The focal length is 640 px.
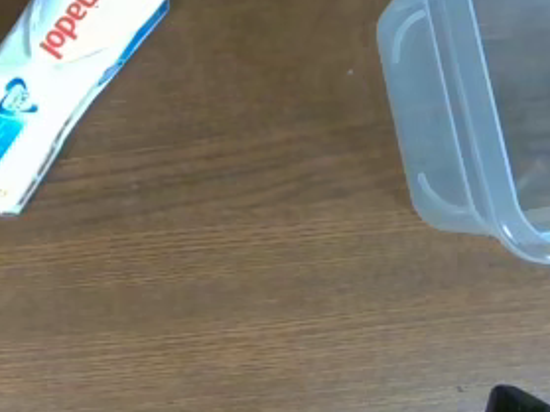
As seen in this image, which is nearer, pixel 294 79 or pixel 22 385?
pixel 22 385

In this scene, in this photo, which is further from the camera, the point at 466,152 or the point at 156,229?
the point at 156,229

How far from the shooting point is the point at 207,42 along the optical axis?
307mm

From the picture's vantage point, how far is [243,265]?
30.4cm

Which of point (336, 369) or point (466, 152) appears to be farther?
point (336, 369)

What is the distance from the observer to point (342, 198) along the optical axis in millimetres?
315

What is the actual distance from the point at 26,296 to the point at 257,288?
10.8 cm

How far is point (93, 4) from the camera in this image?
10.54 inches

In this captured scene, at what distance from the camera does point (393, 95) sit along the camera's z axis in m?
0.320

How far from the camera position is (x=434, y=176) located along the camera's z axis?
295mm

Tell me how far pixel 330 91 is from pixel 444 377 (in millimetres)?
146

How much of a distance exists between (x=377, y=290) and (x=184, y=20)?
159 millimetres

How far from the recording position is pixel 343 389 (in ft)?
1.017

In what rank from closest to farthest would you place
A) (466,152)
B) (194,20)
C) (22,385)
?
(466,152) → (22,385) → (194,20)

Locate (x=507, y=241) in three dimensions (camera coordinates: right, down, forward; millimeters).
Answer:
(75, 12, 224)

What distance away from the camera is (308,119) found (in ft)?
1.030

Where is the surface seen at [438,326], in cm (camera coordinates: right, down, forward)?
(7.6, 5.7, 32.0)

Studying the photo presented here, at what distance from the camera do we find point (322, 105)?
1.035 ft

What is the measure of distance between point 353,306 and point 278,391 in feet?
0.175

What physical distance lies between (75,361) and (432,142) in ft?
0.616

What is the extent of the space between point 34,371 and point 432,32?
8.70 inches

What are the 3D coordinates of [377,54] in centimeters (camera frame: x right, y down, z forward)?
(4.8, -7.4, 32.3)

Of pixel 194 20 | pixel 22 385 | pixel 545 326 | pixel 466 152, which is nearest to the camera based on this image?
pixel 466 152
